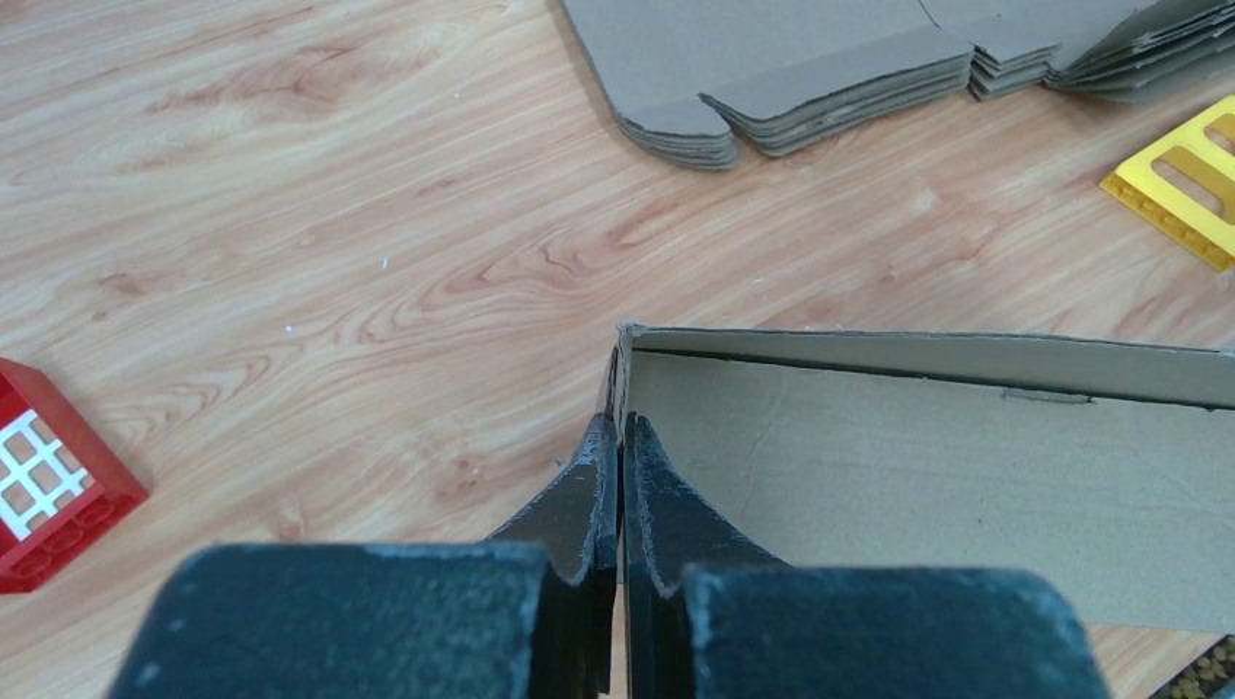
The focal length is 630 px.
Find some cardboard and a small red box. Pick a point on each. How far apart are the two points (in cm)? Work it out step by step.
Cardboard: at (778, 69), depth ≈ 41.4 cm
Small red box: at (70, 488), depth ≈ 31.5 cm
Offset across the image ≈ 46.0 cm
Depth offset = 41.4 − 31.5 = 9.9 cm
Distance = √(offset across the image² + depth offset²) = √(46.0² + 9.9²) = 47.1 cm
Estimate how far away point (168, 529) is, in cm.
31.5
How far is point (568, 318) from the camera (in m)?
0.367
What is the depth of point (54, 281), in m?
0.349
